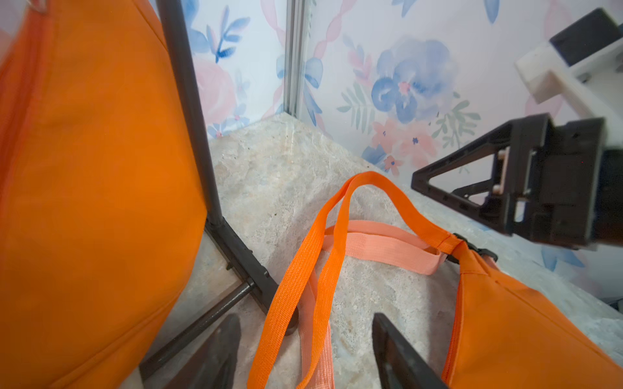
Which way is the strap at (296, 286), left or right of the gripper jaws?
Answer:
Left.
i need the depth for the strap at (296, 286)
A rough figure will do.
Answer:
234 millimetres.
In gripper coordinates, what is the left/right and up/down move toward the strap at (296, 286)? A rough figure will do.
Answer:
11 millimetres to the left; 97 millimetres down.
